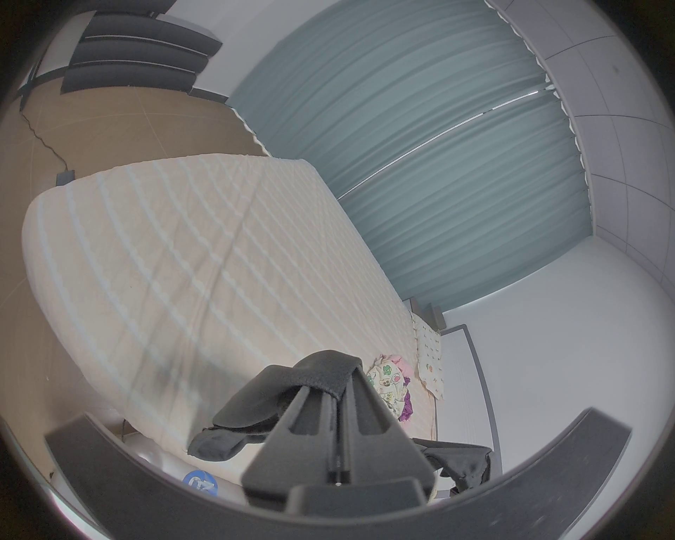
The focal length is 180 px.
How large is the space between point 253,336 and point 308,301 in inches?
9.26

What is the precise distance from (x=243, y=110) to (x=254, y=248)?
6.430 feet

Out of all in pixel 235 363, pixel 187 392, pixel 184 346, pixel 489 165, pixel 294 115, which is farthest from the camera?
pixel 294 115

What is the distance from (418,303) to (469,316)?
1.938 feet

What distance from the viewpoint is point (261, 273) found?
0.476 meters

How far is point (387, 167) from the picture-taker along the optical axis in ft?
4.589

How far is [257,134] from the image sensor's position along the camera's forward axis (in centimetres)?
149.2

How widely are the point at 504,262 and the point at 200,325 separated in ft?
7.680

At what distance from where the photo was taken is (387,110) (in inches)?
45.84

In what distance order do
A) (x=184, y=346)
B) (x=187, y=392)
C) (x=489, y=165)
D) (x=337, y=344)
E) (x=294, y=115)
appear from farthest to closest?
1. (x=294, y=115)
2. (x=489, y=165)
3. (x=337, y=344)
4. (x=184, y=346)
5. (x=187, y=392)

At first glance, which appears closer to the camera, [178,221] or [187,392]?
[187,392]

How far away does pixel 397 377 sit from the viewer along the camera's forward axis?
2.253ft

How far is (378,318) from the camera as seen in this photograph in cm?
98.8

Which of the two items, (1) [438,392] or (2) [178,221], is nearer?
(2) [178,221]

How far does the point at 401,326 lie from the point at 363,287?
1.724ft

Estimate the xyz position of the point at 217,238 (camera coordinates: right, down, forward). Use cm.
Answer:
(-29.4, -7.6, 39.9)

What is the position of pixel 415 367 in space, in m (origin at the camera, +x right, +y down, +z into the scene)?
(0.558, 0.692, 1.136)

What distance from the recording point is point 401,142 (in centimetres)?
127.3

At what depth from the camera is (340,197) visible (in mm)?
1621

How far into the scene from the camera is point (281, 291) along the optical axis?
0.510 m

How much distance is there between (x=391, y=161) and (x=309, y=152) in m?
0.743

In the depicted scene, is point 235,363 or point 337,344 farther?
point 337,344

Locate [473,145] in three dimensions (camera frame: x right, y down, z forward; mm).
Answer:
(1137, -1028, 1100)
